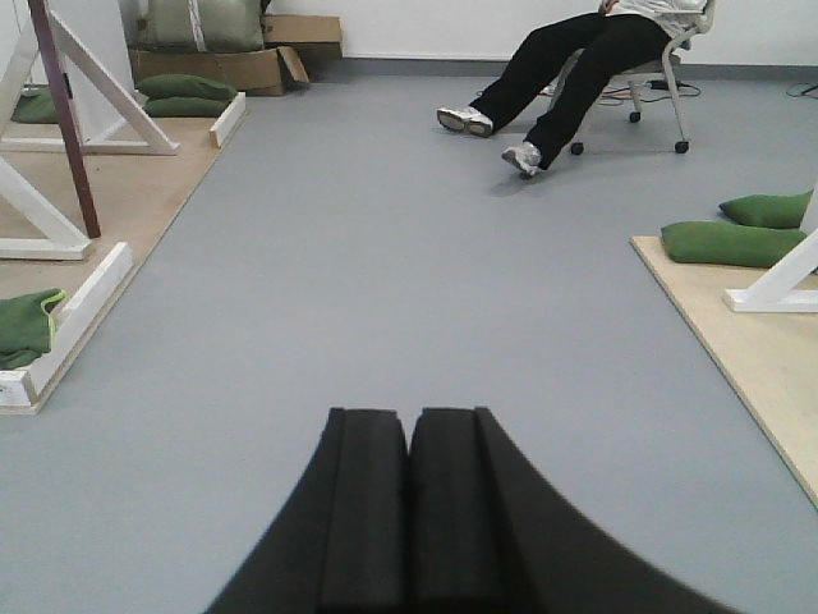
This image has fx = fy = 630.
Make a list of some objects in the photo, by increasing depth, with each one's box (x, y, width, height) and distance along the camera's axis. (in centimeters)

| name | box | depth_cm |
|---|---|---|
| white wooden frame | [0, 242, 134, 172] | 132.8 |
| green sandbag | [0, 288, 65, 82] | 137.5 |
| wooden board | [631, 237, 187, 271] | 155.8 |
| white wooden frame | [723, 183, 95, 129] | 171.9 |
| dark brown pole | [28, 0, 73, 238] | 176.3 |
| white wooden frame | [0, 157, 91, 103] | 190.6 |
| green sandbag | [661, 221, 145, 46] | 197.0 |
| green sandbag | [720, 191, 93, 38] | 218.6 |
| wooden board | [0, 118, 220, 296] | 231.5 |
| green sandbag | [135, 74, 103, 27] | 310.8 |
| green sandbag | [144, 97, 85, 21] | 312.7 |
| green sandbag | [146, 0, 119, 52] | 338.1 |
| cardboard box | [129, 47, 180, 49] | 352.2 |
| cardboard box | [262, 14, 81, 51] | 367.1 |

